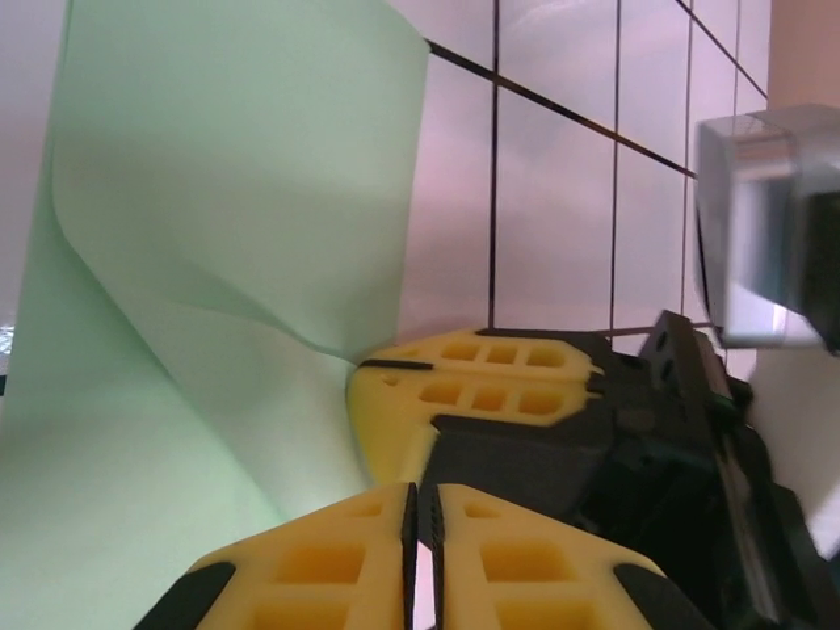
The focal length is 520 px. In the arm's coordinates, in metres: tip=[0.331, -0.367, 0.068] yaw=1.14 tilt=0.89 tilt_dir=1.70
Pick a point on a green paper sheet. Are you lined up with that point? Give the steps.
Green paper sheet: pixel (214, 268)
Going straight down, the gripper lands at: (261, 445)
Gap right in the picture ≈ -0.012 m
Gap up in the picture ≈ 0.045 m
Picture right, in the arm's axes = (cos(yaw), sin(yaw)) = (cos(1.14), sin(1.14)) = (0.418, 0.909)
Picture up, in the arm's axes = (-sin(yaw), cos(yaw)) = (-0.909, 0.418)
Move = gap right × picture right + gap up × picture up = -0.012 × (0.418, 0.909) + 0.045 × (-0.909, 0.418) = (-0.046, 0.008) m
New position = tip + move = (0.331, -0.367) + (-0.046, 0.008) = (0.285, -0.359) m
Length of the move = √((-0.046)² + 0.008²) = 0.047 m
Lined up (within 0.02 m)? 0.047 ≥ 0.02, so no
